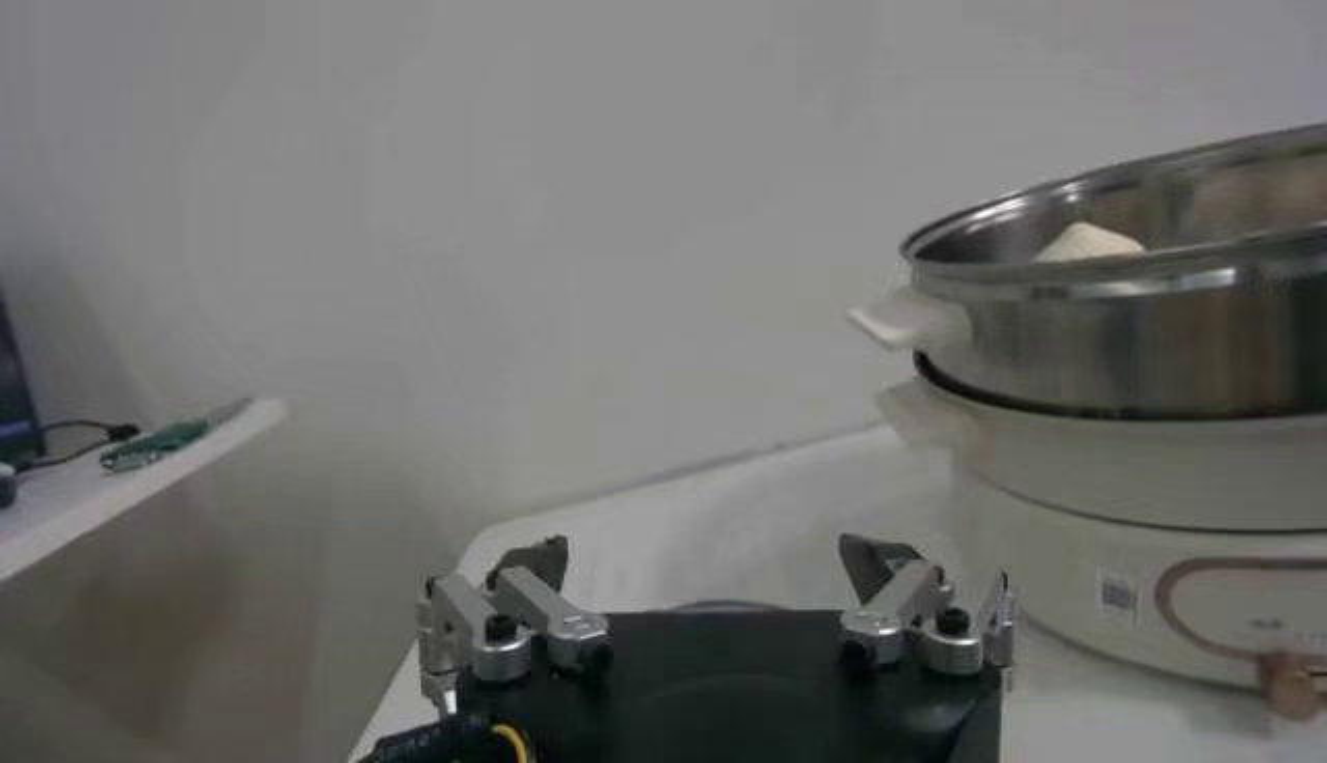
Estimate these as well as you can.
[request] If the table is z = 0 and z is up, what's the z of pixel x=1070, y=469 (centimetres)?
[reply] 11.4 cm
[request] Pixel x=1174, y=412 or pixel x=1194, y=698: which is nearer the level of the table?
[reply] pixel x=1194, y=698
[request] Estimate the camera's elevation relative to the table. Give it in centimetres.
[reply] 29.2 cm
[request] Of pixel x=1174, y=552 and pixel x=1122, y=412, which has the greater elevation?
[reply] pixel x=1122, y=412
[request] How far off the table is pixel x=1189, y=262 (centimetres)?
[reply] 21.2 cm
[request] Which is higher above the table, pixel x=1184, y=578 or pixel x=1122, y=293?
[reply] pixel x=1122, y=293
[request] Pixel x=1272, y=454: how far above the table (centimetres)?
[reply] 12.8 cm
